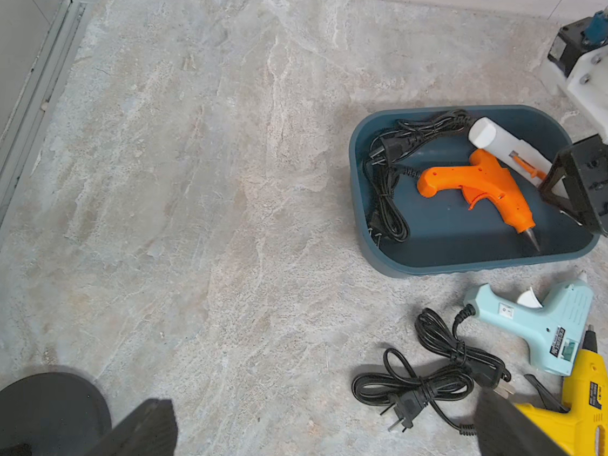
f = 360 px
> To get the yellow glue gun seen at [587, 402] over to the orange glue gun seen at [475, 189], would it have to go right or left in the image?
Left.
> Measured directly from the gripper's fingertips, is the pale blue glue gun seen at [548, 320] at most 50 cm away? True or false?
True.
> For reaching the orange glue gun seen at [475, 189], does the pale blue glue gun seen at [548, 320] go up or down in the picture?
Up.
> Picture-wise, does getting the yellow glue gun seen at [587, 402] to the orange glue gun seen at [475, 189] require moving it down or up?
Up.
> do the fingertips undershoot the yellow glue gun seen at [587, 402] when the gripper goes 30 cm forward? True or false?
False.
